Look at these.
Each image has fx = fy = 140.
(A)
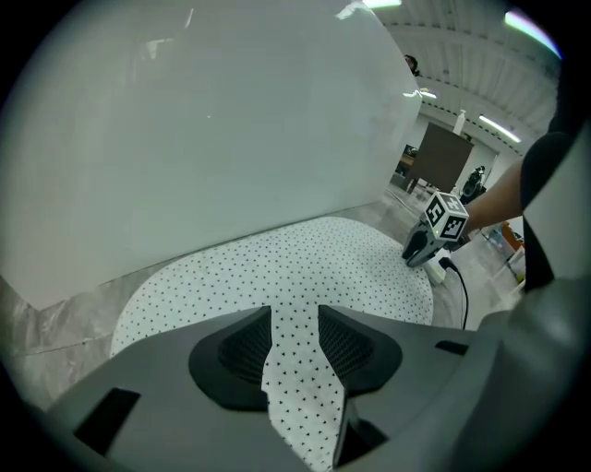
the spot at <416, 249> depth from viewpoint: 327 mm
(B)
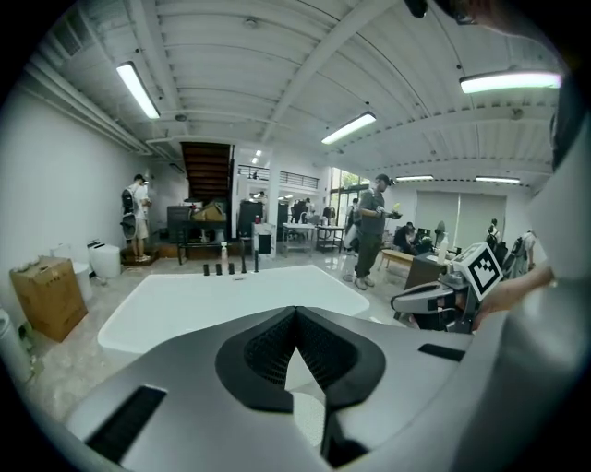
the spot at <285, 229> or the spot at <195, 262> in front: the spot at <195, 262>
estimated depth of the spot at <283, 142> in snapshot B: 3274 mm
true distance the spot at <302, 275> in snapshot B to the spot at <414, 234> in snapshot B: 4630 mm
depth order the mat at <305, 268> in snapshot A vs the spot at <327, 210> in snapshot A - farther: the spot at <327, 210> in snapshot A
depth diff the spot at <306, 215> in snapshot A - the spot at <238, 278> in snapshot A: 149 mm
